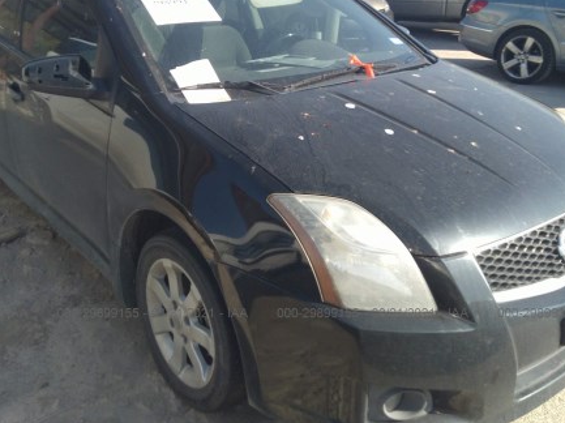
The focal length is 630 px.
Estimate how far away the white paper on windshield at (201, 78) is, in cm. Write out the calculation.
Edges: (169, 72), (231, 99)
True size ≈ 27.6 cm
Size in pixels = √((231 − 169)² + (99 − 72)²) = 68 px
Distance from the camera = focal length × true size ÷ size in pixels = 630 × 27.6 ÷ 68 = 255.7 cm
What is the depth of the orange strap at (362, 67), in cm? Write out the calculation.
Edges: (349, 57), (375, 74)
True size ≈ 15.2 cm
Size in pixels = √((375 − 349)² + (74 − 57)²) = 31 px
Distance from the camera = focal length × true size ÷ size in pixels = 630 × 15.2 ÷ 31 = 308.9 cm
